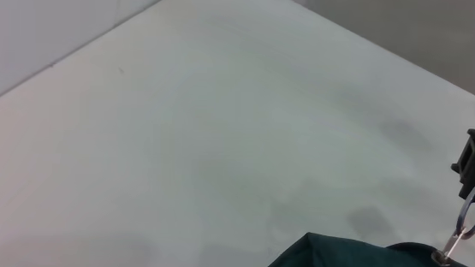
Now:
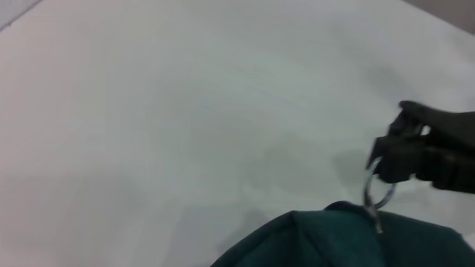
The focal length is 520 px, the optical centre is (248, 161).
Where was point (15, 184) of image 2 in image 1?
[45, 213]
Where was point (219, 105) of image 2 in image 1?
[245, 152]
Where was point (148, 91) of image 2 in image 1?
[177, 134]
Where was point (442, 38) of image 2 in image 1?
[463, 104]
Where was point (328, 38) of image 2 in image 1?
[351, 97]
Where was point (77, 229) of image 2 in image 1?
[101, 261]
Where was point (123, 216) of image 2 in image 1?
[146, 251]
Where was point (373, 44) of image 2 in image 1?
[395, 105]
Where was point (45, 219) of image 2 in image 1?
[71, 249]
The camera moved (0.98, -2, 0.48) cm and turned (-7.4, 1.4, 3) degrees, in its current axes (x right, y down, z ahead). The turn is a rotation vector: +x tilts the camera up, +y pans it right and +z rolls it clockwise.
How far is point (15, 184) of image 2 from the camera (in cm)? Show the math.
Match in image 1: (45, 213)
Lens distortion: small
Without the rotation = (45, 213) rotated by (7.4, -1.4, -3) degrees = (33, 157)
Disparity in y = 157 − 184 = -27 px
Pixels from centre = 157 − 161 = -4 px
Depth = (focal length × move down − pixels from centre × move ahead) / disparity = (520 × (-2) − (-4) × 0.48) / (-27) = (-1040 − (-1.92)) / (-27) = -1038.08 / (-27) = 38.4 cm
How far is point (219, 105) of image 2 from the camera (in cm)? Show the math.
Match in image 1: (245, 152)
Lens distortion: small
Without the rotation = (245, 152) rotated by (7.4, -1.4, -3) degrees = (230, 85)
Disparity in y = 85 − 105 = -20 px
Pixels from centre = 85 − 161 = -76 px
Depth = (focal length × move down − pixels from centre × move ahead) / disparity = (520 × (-2) − (-76) × 0.48) / (-20) = (-1040 − (-36.48)) / (-20) = -1003.52 / (-20) = 50.2 cm
